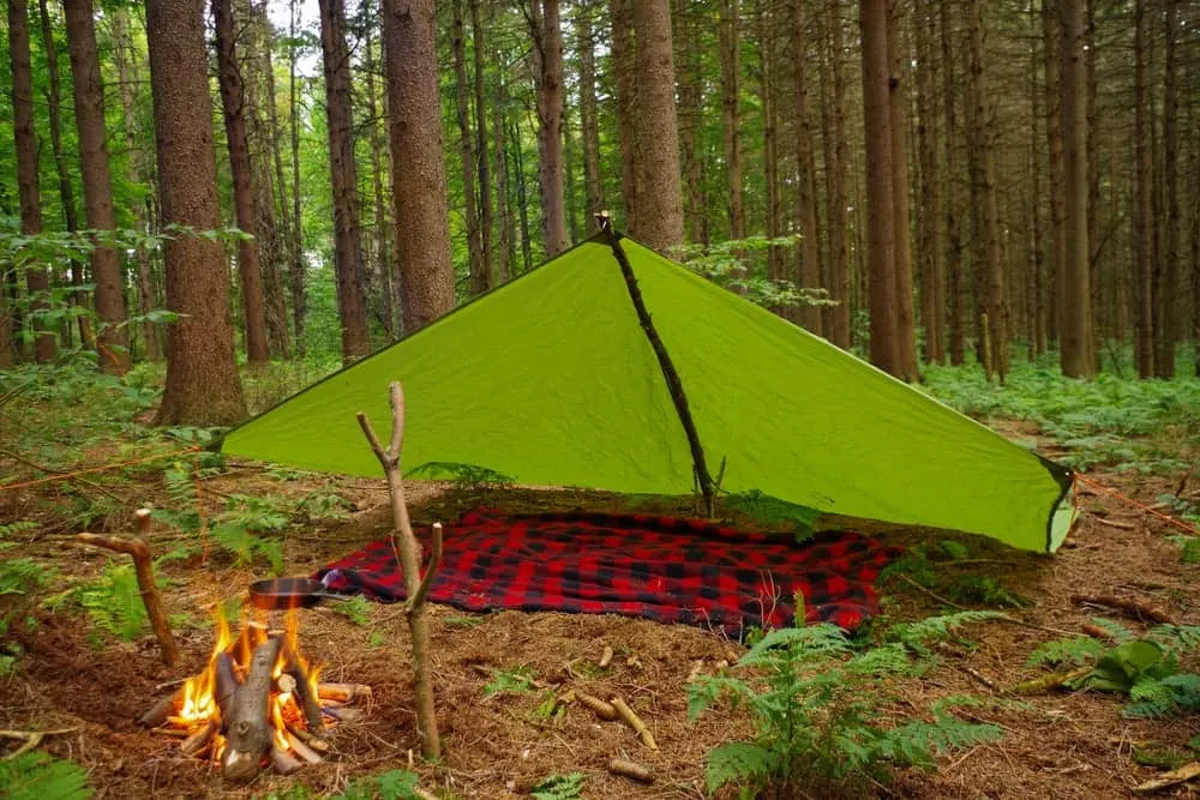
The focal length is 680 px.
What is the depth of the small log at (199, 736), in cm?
171.9
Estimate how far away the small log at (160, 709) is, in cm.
181.5
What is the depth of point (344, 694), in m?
1.958
